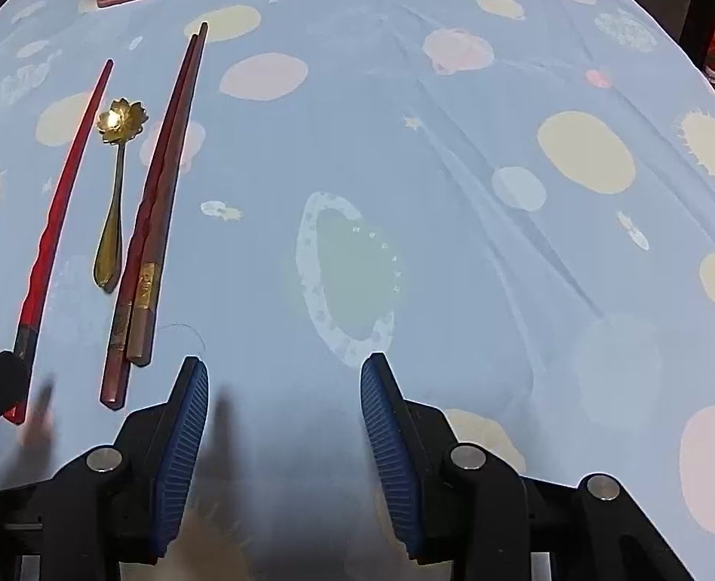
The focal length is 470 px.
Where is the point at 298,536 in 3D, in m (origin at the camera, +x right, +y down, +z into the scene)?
(-0.015, 0.071, 0.121)

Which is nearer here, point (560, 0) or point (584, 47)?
point (584, 47)

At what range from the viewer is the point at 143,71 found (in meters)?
0.24

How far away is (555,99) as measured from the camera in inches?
8.49

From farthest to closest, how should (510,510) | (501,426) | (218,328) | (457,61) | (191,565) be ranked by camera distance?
(457,61) > (218,328) > (501,426) > (191,565) > (510,510)

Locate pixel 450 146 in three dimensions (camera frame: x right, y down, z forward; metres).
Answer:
(0.043, -0.062, 0.198)

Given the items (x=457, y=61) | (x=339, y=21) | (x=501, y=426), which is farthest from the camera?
(x=339, y=21)

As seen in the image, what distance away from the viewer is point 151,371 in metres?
0.15

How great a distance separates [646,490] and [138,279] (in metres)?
0.20

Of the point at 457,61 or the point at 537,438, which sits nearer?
the point at 537,438

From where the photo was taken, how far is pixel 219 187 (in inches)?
7.48

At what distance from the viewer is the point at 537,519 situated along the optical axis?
0.243 feet

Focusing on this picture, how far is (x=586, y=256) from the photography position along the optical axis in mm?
167

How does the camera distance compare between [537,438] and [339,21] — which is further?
[339,21]

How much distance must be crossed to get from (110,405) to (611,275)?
0.19m

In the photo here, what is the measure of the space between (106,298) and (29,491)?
0.11 meters

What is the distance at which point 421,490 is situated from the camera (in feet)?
0.26

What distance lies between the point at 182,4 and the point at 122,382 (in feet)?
0.97

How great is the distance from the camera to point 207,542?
119 mm

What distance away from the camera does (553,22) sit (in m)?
0.26

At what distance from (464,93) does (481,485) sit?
19.6 cm

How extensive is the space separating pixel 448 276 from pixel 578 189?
7.7 centimetres

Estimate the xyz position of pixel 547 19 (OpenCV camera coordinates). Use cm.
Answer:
(13.7, -17.8, 26.1)
